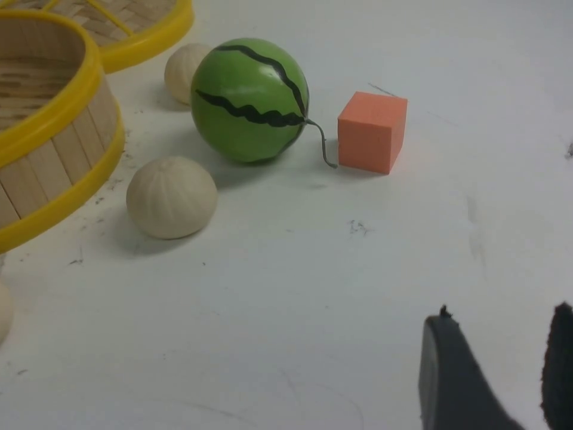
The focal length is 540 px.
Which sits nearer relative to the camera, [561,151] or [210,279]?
[210,279]

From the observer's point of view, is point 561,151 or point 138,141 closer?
point 561,151

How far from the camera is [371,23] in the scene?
51.7 centimetres

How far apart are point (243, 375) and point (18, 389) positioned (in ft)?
0.337

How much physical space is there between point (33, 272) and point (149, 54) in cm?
25.5

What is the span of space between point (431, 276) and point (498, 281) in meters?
0.032

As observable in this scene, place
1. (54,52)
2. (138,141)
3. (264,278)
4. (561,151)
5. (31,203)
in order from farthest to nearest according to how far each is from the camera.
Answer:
1. (54,52)
2. (138,141)
3. (561,151)
4. (31,203)
5. (264,278)

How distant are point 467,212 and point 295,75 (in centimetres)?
12.9

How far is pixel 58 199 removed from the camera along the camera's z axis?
327mm

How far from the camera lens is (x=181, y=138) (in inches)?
15.44

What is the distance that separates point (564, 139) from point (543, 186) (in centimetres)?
5.4

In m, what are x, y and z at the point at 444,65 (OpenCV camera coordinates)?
(0.129, -0.121, 0.443)

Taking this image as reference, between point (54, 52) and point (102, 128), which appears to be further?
point (54, 52)

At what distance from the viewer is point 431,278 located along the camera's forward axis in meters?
0.276

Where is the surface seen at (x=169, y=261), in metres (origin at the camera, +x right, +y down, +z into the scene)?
(-0.065, 0.026, 0.300)

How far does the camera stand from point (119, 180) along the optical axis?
0.361 meters

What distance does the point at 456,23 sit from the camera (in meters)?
0.499

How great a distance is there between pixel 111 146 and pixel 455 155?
22.8cm

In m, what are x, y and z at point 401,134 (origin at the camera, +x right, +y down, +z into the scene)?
(0.074, -0.051, 0.346)

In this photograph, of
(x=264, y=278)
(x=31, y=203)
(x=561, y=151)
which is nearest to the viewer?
(x=264, y=278)

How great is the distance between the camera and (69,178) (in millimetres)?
330

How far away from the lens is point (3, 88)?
0.414 metres

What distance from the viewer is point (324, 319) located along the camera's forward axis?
0.262 meters
